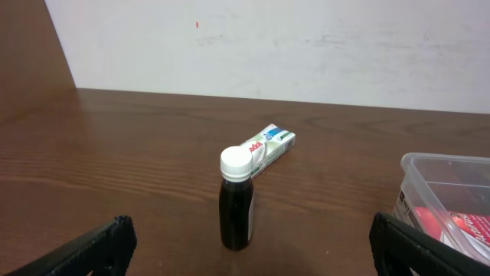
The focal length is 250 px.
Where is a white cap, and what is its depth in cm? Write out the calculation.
Location: (235, 156)
Opposite edges: (236, 146), (236, 181)
Apparent size = 181 - 146 = 35 px
Actual size: about 3.2 cm
Distance = focal length * actual size / apparent size = 250 * 3.2 / 35 = 22.9 cm
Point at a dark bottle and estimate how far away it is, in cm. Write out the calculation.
Location: (237, 186)
Opposite edges: (219, 198), (253, 198)
Apparent size = 253 - 219 = 34 px
Actual size: about 3.4 cm
Distance = focal length * actual size / apparent size = 250 * 3.4 / 34 = 25.0 cm
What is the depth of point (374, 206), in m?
0.326
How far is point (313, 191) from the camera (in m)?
0.349
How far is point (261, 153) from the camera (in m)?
0.379
